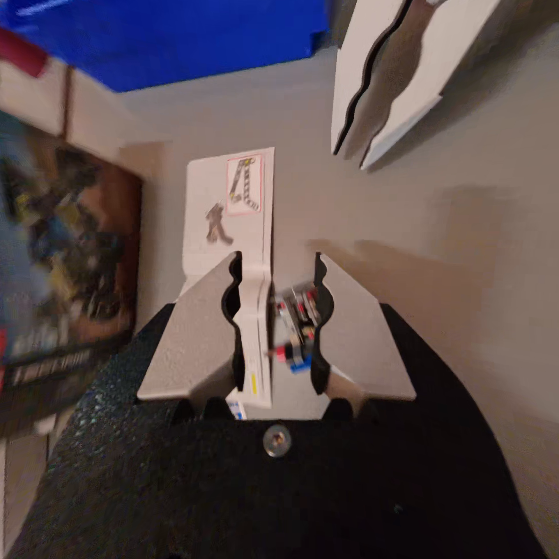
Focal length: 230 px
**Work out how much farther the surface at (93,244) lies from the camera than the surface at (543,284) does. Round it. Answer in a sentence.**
The surface at (93,244) is 6cm farther back.

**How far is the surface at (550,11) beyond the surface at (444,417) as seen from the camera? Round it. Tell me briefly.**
Around 12cm deeper.

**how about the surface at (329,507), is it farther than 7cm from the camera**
No

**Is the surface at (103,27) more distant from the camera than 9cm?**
Yes

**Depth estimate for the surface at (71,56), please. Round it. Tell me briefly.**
Somewhere near 25cm.

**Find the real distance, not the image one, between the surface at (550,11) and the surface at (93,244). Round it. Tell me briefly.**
Just about 44cm.

